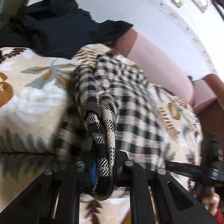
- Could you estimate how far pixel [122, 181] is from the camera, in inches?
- 2.4 in.
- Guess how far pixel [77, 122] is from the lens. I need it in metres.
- 0.161 m.
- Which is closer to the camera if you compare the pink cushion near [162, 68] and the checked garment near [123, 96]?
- The checked garment.
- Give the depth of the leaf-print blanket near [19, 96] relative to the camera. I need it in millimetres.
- 138 mm.
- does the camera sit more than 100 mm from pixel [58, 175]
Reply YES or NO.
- NO.
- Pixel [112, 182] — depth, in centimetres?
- 7.1 cm.
